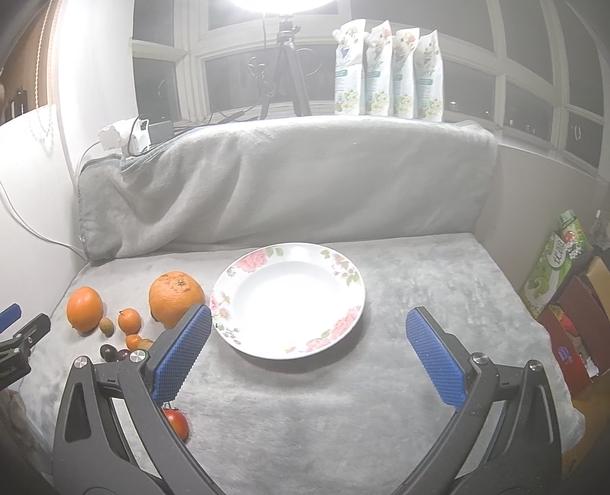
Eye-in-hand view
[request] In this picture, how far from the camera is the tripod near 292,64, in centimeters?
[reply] Seen from the camera, the tripod near 292,64 lies at a depth of 31.9 centimeters.
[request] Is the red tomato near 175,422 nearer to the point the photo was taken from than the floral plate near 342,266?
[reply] Yep.
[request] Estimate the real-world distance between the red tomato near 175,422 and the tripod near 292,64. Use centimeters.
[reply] Straight-line distance, the red tomato near 175,422 to the tripod near 292,64: 50.5 centimeters.
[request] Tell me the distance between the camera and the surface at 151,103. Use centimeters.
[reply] The surface at 151,103 lies at roughly 69.6 centimeters from the camera.
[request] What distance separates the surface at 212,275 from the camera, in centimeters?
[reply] Looking through the camera, the surface at 212,275 is about 33.2 centimeters away.
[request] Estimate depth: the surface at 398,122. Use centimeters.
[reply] The camera's distance to the surface at 398,122 comes out to 28.9 centimeters.
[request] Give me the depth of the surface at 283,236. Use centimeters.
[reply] The distance between the lens and the surface at 283,236 is 38.2 centimeters.
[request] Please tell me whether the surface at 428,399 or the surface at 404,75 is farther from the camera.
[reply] Of the two, the surface at 428,399 and the surface at 404,75, the farther is the surface at 404,75.
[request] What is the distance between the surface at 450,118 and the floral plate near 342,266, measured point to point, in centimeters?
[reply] The distance of the surface at 450,118 from the floral plate near 342,266 is about 110.9 centimeters.
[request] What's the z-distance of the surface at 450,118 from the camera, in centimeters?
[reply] The depth of the surface at 450,118 is 89.8 centimeters.
